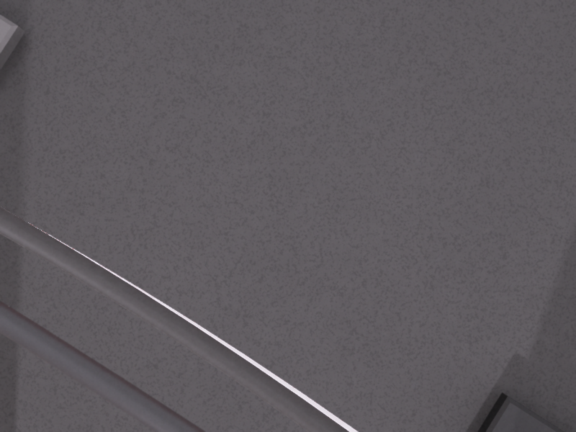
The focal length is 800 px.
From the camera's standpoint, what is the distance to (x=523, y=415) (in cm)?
39.8

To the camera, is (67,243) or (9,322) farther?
(67,243)

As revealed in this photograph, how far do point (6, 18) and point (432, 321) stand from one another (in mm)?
270

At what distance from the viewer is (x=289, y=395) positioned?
25.4cm

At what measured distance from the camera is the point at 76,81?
0.420 metres

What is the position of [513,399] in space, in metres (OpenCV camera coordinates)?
(0.114, 0.093, 0.401)

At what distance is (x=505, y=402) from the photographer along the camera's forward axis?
399 mm

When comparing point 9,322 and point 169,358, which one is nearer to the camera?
point 9,322

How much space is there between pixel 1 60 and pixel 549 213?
0.971 ft

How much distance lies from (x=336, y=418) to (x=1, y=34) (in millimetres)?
269

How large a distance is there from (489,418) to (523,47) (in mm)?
194

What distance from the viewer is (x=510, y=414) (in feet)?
1.305

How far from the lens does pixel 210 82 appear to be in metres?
0.420

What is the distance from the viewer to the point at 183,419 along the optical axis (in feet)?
0.519

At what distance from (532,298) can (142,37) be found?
24.6 cm

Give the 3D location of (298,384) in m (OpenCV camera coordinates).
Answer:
(0.005, 0.087, 0.414)

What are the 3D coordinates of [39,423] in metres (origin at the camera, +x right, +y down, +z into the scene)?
(-0.129, 0.107, 0.413)

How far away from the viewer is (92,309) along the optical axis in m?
0.415

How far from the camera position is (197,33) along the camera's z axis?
42.1 cm

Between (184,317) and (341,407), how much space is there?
0.555 ft
